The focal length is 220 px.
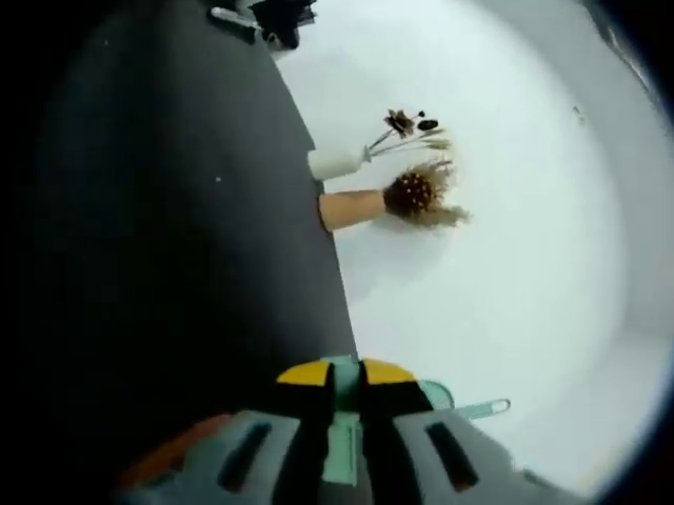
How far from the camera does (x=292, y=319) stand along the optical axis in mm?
201

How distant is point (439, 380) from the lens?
57.1cm

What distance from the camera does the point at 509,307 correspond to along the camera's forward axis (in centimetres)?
55.9

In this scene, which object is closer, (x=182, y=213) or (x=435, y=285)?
(x=182, y=213)

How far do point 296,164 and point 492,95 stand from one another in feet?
2.942

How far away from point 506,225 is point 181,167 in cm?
76.9

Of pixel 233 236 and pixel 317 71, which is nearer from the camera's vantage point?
pixel 233 236

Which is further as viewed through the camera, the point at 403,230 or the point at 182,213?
the point at 403,230

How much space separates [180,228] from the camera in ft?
0.272

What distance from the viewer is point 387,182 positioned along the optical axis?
616 millimetres

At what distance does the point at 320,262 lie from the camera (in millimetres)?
380

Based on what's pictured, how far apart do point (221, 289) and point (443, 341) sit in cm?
63.6

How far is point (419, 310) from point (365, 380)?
0.549m

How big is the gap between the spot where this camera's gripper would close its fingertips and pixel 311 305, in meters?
0.157

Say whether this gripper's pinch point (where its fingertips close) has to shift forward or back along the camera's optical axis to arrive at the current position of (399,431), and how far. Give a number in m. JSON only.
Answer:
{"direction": "back", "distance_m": 0.075}

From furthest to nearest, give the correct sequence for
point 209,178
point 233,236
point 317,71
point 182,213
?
point 317,71 → point 233,236 → point 209,178 → point 182,213

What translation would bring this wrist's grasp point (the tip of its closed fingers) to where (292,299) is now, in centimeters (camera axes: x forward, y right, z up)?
(8.9, -5.2, 0.6)

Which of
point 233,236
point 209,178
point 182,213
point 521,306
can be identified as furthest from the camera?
point 521,306

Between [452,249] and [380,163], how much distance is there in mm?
330

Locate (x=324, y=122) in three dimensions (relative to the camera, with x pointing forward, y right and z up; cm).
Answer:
(64.7, -7.4, 44.3)

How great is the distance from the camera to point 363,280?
61.0cm

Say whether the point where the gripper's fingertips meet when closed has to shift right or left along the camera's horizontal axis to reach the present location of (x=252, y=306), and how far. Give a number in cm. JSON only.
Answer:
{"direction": "left", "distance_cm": 6.1}

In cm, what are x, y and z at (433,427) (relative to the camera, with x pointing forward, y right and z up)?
(5.0, 2.7, -5.5)

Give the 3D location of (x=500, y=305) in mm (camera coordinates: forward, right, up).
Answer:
(564, 484, -160)

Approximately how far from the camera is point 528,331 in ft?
1.789

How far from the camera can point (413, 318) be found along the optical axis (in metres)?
0.591

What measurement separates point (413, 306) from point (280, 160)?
19.96 inches
